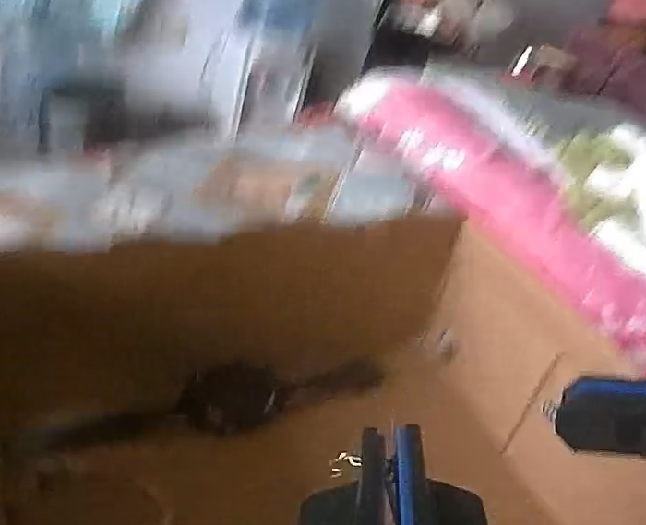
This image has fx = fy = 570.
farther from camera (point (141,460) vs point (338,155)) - Point (338,155)
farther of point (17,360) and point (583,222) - Point (583,222)
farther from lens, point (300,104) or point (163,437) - Point (300,104)
